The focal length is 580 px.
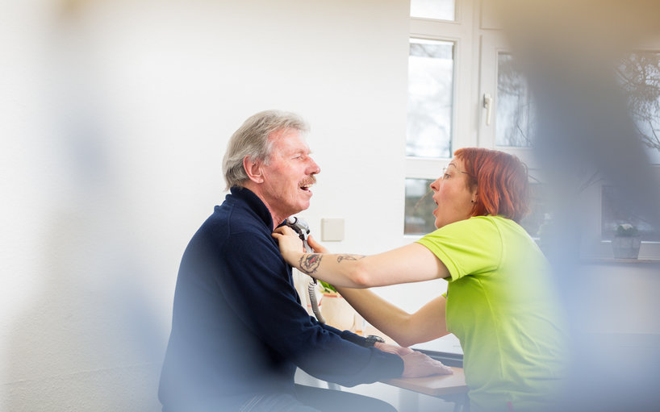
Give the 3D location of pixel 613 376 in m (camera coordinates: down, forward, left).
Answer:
(0.06, 0.21, -0.10)

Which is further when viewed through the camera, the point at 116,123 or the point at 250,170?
the point at 250,170

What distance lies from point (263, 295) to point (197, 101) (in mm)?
770

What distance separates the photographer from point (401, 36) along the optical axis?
205cm

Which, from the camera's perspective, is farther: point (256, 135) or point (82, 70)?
point (256, 135)

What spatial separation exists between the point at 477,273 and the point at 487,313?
86 mm

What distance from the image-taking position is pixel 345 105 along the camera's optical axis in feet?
6.92

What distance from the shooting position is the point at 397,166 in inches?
87.6

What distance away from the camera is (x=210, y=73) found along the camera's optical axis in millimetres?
1755

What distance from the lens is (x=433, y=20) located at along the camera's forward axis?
8.52ft

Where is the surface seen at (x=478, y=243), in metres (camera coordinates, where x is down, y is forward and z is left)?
(0.08, 1.18, -0.30)

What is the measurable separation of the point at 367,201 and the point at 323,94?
1.43ft

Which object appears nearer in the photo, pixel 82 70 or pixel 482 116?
pixel 82 70

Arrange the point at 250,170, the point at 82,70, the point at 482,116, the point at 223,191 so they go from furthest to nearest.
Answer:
the point at 482,116 → the point at 223,191 → the point at 250,170 → the point at 82,70

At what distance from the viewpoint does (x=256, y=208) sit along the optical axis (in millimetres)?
1455

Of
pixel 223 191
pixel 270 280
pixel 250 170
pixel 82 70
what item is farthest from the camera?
pixel 223 191

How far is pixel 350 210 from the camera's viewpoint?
219 cm

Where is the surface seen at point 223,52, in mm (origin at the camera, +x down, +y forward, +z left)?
(-470, 1779, 325)

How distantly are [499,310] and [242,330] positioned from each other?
0.58 metres

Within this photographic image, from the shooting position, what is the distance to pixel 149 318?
0.77ft

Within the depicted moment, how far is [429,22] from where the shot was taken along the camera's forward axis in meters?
2.60

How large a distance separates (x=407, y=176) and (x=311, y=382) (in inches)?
41.0

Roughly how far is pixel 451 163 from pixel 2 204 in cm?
109
